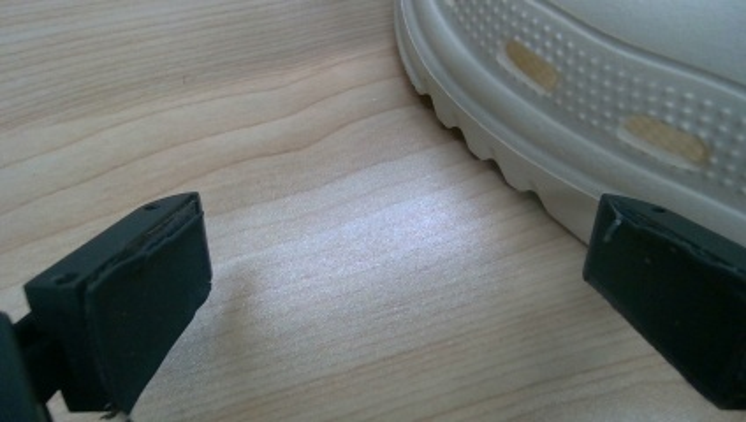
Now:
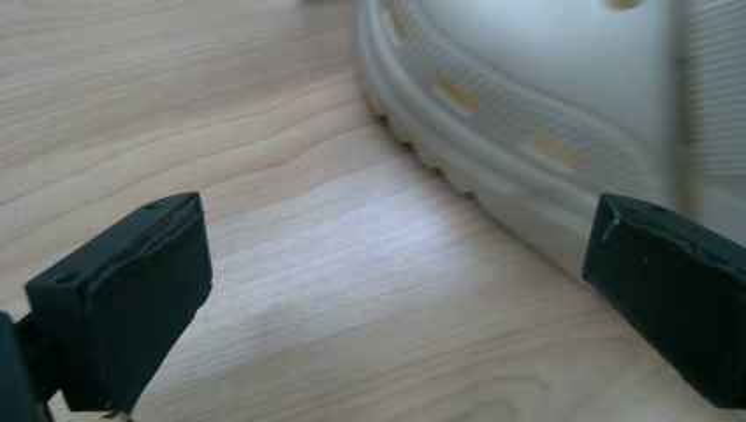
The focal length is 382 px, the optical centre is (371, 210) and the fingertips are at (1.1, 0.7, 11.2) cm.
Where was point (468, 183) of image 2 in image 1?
[531, 179]
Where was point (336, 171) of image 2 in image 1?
[368, 159]
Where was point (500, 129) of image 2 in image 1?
[589, 109]
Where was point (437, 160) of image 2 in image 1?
[491, 150]
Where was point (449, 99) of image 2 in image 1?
[518, 71]
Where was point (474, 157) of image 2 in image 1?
[546, 146]
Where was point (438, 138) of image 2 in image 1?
[498, 121]
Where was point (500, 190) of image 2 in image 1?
[577, 189]
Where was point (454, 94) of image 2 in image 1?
[528, 63]
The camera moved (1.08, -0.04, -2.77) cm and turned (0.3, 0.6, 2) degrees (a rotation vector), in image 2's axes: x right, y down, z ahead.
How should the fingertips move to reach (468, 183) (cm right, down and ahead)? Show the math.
In image 1: (531, 179)
Lens distortion: small
Without the rotation = (531, 179) rotated by (-0.3, -0.6, -2) degrees = (525, 176)
Disparity in x = 525 - 468 = 57 px
Pixels from centre = 525 - 371 = 154 px
Depth = (focal length * move right - pixels from centre * move ahead) / disparity = (382 * 1.08 - 154 * (-2.77)) / 57 = (412.56 - (-426.58)) / 57 = 839.14 / 57 = 14.7 cm
Right of the camera = (x - centre x) * depth / focal length = (468 - 371) * 14.7 / 382 = 3.7 cm
Down from the camera = (y - centre y) * depth / focal length = (183 - 210) * 14.7 / 382 = -1.0 cm
From the fingertips = (right, down, depth) - fingertips = (3.7, -1.0, 14.7) - (1.1, 0.7, 11.2) = (2.6, -1.7, 3.5) cm
Between the fingers? no
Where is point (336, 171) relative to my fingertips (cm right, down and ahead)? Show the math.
In image 1: (368, 159)
Lens distortion: small
Without the rotation = (368, 159) rotated by (-0.3, -0.6, -2) degrees = (362, 161)
Disparity in x = 362 - 336 = 26 px
Pixels from centre = 362 - 371 = -9 px
Depth = (focal length * move right - pixels from centre * move ahead) / disparity = (382 * 1.08 - (-9) * (-2.77)) / 26 = (412.56 - 24.93) / 26 = 387.63 / 26 = 14.9 cm
Right of the camera = (x - centre x) * depth / focal length = (336 - 371) * 14.9 / 382 = -1.4 cm
Down from the camera = (y - centre y) * depth / focal length = (171 - 210) * 14.9 / 382 = -1.5 cm
From the fingertips = (right, down, depth) - fingertips = (-1.4, -1.5, 14.9) - (1.1, 0.7, 11.2) = (-2.5, -2.2, 3.7) cm
Between the fingers? no
